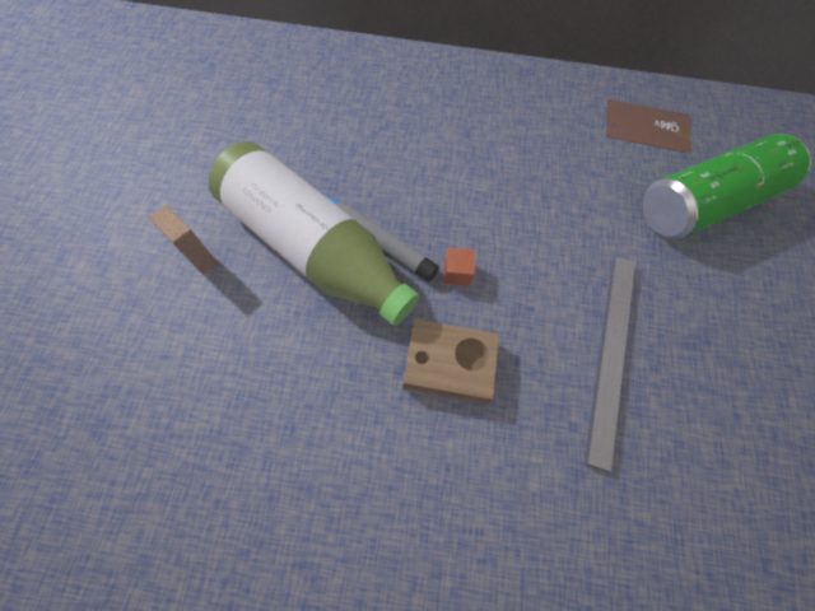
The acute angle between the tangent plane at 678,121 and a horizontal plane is 0 deg.
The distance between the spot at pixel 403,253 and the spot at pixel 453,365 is 4.1 inches.
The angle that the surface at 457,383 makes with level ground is 0 deg.
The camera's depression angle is 67 deg.
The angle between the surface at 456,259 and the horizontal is 0 deg.
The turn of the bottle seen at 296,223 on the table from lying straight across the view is 41 deg.
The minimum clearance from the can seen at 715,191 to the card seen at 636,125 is 1.3 inches.
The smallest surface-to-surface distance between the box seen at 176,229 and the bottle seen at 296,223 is 1.3 inches.
